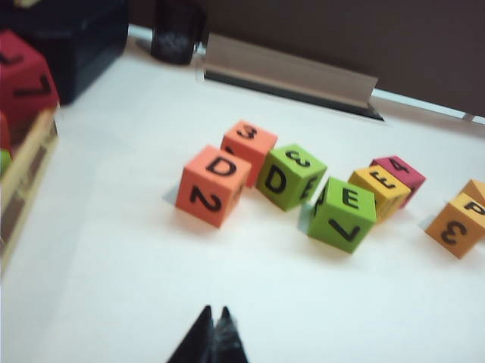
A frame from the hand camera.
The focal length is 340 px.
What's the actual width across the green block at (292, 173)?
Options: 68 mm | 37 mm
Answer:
68 mm
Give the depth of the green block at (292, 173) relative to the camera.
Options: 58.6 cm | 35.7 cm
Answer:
35.7 cm
